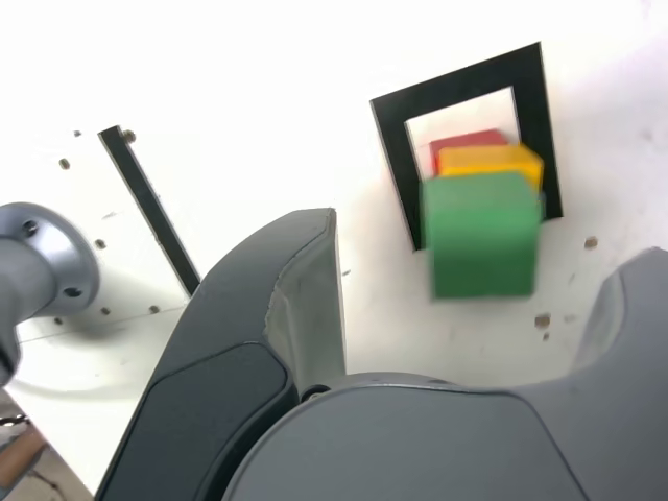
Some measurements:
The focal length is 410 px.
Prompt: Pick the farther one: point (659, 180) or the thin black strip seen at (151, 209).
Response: the thin black strip seen at (151, 209)

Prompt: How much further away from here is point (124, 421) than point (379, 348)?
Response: 10.5 cm

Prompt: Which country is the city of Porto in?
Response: Porto is in Portugal.

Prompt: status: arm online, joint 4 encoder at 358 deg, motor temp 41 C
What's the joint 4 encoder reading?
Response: Joint 4 encoder reads 358 deg.

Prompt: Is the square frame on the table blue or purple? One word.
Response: Black.

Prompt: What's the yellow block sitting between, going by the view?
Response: It's between the green block and the red block.

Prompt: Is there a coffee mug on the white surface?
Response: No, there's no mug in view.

